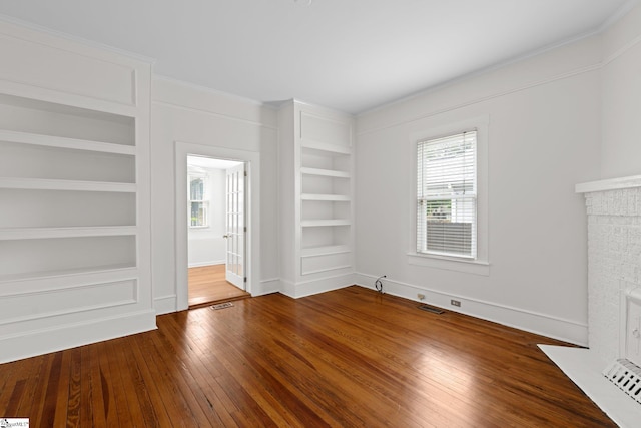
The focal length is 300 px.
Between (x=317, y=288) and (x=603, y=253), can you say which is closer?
(x=603, y=253)

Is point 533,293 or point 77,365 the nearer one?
point 77,365

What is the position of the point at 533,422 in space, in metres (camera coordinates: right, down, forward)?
(1.33, 1.31, 1.86)

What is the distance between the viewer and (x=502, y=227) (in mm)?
3461

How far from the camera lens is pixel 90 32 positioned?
2.85 meters

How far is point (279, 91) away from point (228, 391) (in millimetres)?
3675

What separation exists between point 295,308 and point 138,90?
3228 mm

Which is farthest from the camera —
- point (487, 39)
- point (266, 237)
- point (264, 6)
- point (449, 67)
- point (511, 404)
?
point (266, 237)

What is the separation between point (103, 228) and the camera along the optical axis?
3.08 metres

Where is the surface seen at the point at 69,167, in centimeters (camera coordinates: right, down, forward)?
(-270, -50, 320)

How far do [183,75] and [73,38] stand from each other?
42.8 inches

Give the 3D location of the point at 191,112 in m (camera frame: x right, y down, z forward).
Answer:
(-1.73, -1.36, 4.00)

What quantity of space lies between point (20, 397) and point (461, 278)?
434 cm

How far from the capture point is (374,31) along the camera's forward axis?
2830 millimetres

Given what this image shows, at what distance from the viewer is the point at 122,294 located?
3.20 metres

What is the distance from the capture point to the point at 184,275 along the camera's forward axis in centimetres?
396

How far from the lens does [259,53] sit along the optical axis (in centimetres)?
324

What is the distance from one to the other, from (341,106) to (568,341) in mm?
4180

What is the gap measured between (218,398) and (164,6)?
3.12 metres

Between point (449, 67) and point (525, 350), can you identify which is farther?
point (449, 67)

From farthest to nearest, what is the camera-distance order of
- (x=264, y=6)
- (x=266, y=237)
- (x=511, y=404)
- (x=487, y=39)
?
(x=266, y=237), (x=487, y=39), (x=264, y=6), (x=511, y=404)

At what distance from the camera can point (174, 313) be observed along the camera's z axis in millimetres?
3832

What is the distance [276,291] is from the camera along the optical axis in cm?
486
